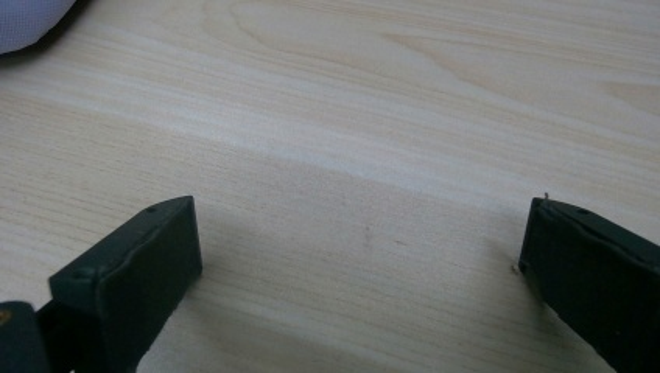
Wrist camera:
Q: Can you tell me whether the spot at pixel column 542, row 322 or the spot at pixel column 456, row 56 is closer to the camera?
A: the spot at pixel column 542, row 322
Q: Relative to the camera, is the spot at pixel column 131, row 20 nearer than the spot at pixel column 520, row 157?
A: no
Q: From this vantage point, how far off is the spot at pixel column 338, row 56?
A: around 139 mm
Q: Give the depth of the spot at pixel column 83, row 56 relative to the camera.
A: around 138 mm
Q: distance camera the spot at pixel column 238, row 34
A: around 145 mm
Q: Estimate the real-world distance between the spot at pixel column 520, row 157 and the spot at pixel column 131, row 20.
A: around 169 mm
